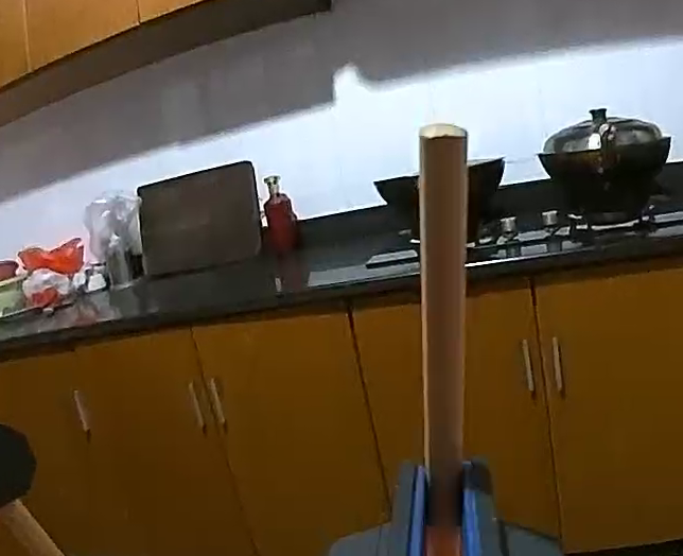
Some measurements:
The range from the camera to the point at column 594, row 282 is 122.6 cm.
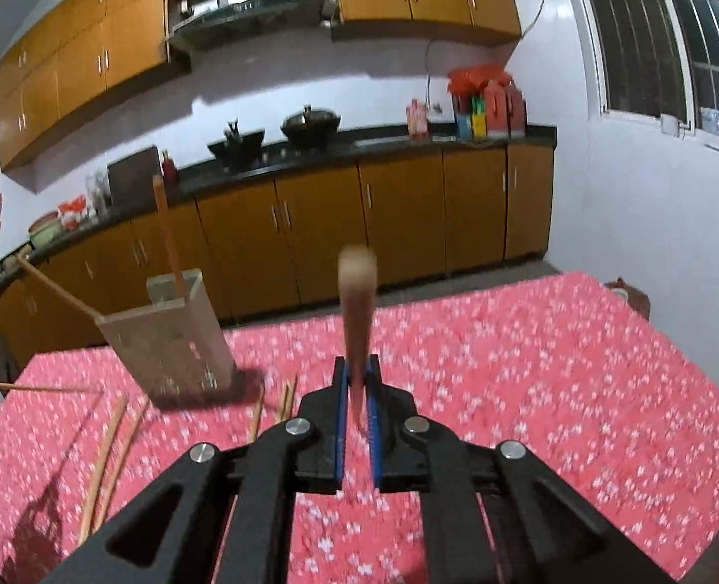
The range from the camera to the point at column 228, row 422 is 30.1 cm.
